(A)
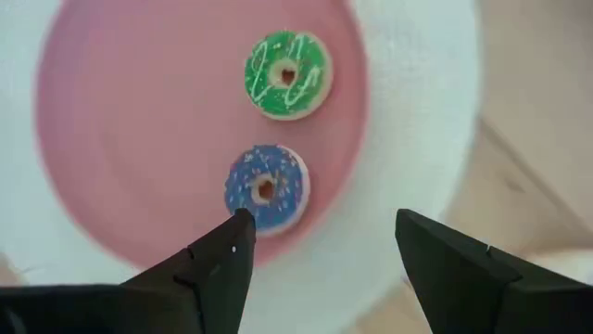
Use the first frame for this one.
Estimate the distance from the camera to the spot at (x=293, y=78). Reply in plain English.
6.5 inches, roughly.

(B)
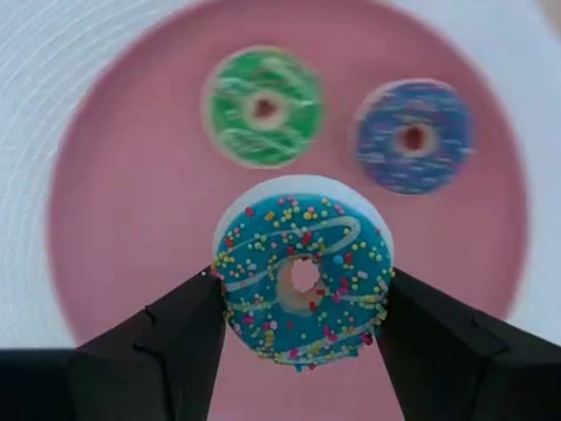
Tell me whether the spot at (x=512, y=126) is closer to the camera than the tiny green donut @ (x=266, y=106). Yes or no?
no

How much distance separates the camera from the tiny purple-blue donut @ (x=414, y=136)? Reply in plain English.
Its depth is about 6.3 inches.

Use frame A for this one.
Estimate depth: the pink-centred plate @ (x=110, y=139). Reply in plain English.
The camera is 7.5 inches from the pink-centred plate @ (x=110, y=139).

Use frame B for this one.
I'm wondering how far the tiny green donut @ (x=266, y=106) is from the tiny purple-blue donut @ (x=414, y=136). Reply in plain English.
I'd say 2.5 inches.

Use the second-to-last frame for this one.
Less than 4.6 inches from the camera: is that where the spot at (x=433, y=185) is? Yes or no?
no

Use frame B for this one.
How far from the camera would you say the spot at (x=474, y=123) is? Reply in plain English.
6.2 inches or so.

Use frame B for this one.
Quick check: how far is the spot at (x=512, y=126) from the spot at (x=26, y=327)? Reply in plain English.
It's about 10.0 inches.

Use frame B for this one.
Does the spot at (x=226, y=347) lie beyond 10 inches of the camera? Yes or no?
no

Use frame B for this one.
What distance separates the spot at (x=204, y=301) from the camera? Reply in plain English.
Its depth is about 3.1 inches.

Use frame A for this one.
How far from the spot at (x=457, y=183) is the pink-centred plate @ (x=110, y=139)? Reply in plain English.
Roughly 8.3 inches in a straight line.

